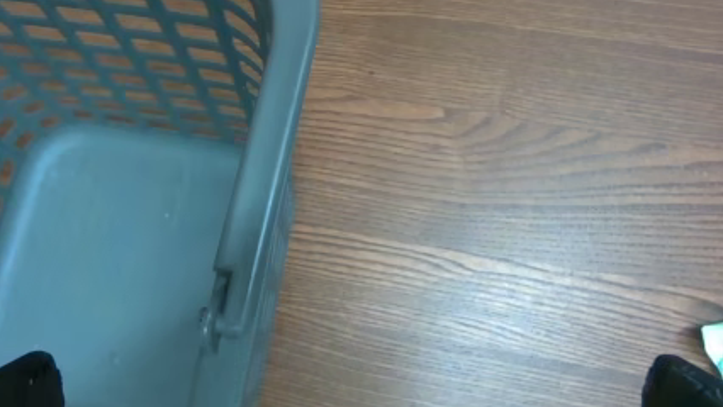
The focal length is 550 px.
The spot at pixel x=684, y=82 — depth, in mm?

481 mm

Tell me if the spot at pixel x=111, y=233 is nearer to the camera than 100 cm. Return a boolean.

true

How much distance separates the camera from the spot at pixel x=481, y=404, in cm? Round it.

42 cm

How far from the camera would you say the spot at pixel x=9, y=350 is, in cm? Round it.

43 cm

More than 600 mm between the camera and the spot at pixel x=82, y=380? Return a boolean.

false

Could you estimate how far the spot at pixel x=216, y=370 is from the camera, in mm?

176 mm

